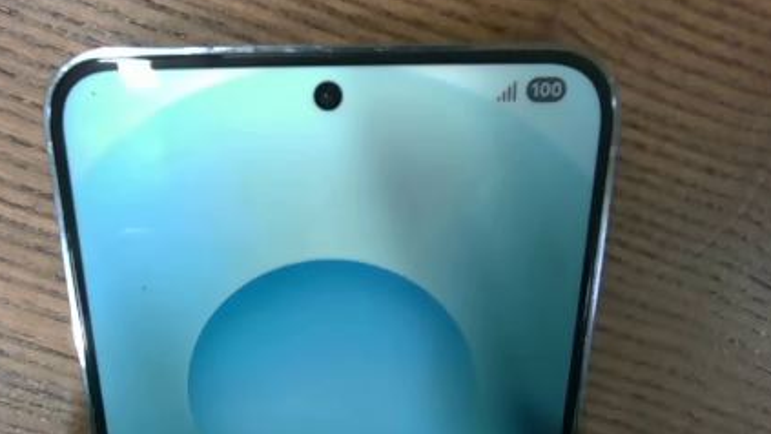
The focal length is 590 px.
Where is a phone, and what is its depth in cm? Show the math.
Location: (332, 203)
Edges: (73, 322), (591, 322)
Apparent size = 591 - 73 = 518 px
Physical size ~ 7.1 cm
Depth = focal length * physical size / apparent size = 590 * 7.1 / 518 = 8.1 cm
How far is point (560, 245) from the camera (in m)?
0.077
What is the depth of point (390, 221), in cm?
7.5
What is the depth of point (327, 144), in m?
0.072
